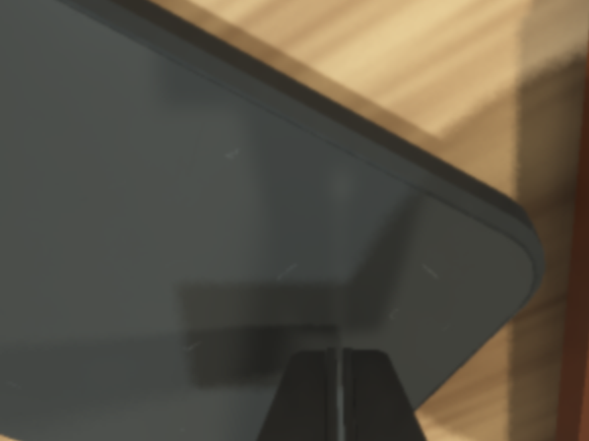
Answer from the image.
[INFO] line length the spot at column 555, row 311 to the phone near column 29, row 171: 7.6 cm
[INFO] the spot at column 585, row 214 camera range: 8.3 cm
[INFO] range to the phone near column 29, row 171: 8.1 cm
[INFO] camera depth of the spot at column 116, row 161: 7.9 cm
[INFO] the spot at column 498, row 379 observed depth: 11.2 cm
